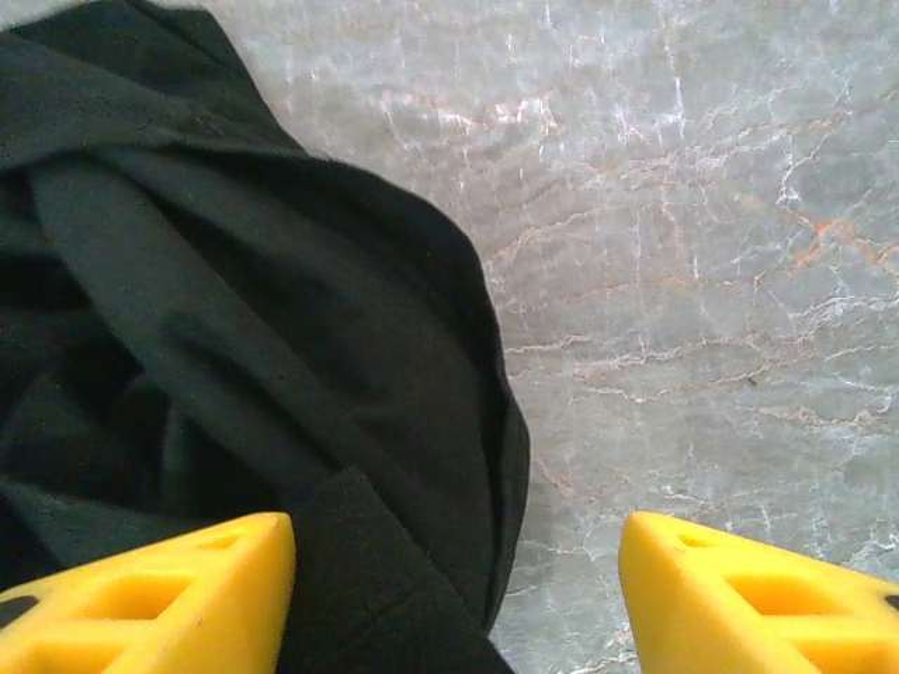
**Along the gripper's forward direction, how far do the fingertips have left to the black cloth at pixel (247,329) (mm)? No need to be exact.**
around 44 millimeters

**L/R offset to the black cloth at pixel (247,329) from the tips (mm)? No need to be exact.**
left by 47 millimeters

